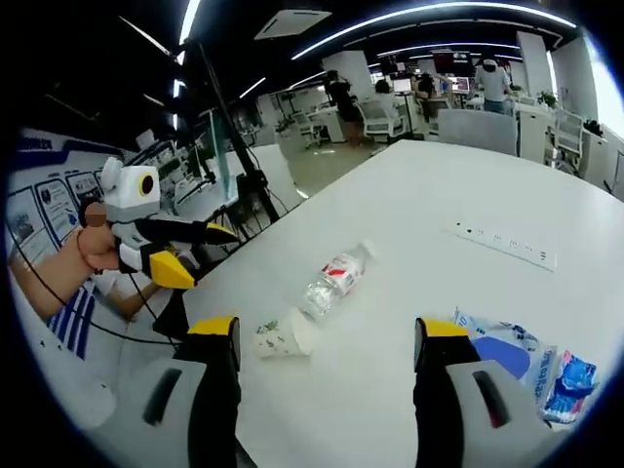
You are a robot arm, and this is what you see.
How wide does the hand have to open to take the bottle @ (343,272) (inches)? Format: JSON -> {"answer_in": 2.3}
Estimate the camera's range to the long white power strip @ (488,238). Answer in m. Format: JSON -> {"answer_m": 0.332}
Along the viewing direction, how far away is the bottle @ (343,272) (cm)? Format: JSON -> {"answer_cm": 33.6}
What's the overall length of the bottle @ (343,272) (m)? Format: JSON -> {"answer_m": 0.174}
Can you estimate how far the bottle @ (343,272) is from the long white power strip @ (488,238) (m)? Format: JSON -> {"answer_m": 0.322}
